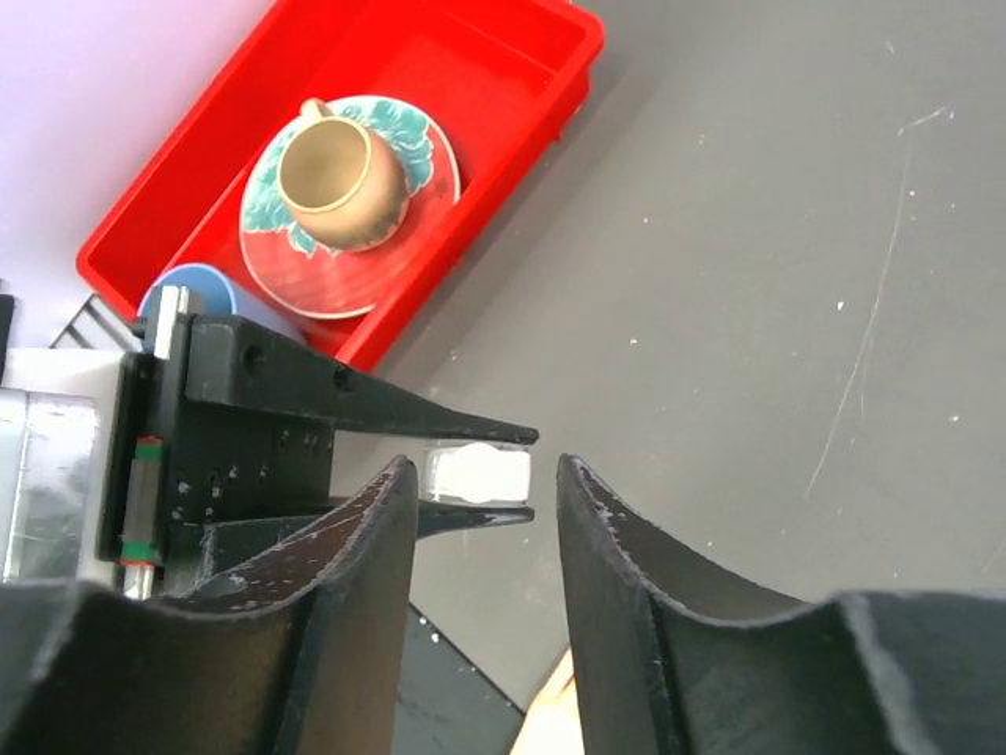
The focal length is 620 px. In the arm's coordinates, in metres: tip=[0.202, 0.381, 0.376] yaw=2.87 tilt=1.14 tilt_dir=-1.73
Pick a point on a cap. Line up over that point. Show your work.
Cap: at (480, 471)
Where the gripper would land: (530, 487)
Gap right in the picture: about -0.015 m
Gap up in the picture: about 0.004 m
Picture right, in the arm's axes = (cos(yaw), sin(yaw)) = (cos(2.87), sin(2.87)) = (-0.963, 0.268)
Picture up, in the arm's axes = (-sin(yaw), cos(yaw)) = (-0.268, -0.963)
Move = gap right * picture right + gap up * picture up = -0.015 * (-0.963, 0.268) + 0.004 * (-0.268, -0.963) = (0.013, -0.008) m
New position = tip + move = (0.202, 0.381) + (0.013, -0.008) = (0.215, 0.373) m
Distance to move = sqrt(0.013^2 + (-0.008)^2) = 0.015 m
Lined up before the move (within 0.02 m)? 0.015 < 0.02, so yes
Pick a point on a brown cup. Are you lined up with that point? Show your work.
Brown cup: at (338, 173)
Where the gripper would land: (530, 487)
Gap right in the picture: about -0.204 m
Gap up in the picture: about 0.286 m
Picture right, in the arm's axes = (cos(yaw), sin(yaw)) = (cos(2.87), sin(2.87)) = (-0.963, 0.268)
Picture up, in the arm's axes = (-sin(yaw), cos(yaw)) = (-0.268, -0.963)
Move = gap right * picture right + gap up * picture up = -0.204 * (-0.963, 0.268) + 0.286 * (-0.268, -0.963) = (0.120, -0.330) m
New position = tip + move = (0.202, 0.381) + (0.120, -0.330) = (0.322, 0.051) m
Distance to move = sqrt(0.120^2 + (-0.330)^2) = 0.351 m
Lined up (within 0.02 m)? 0.351 >= 0.02, so no
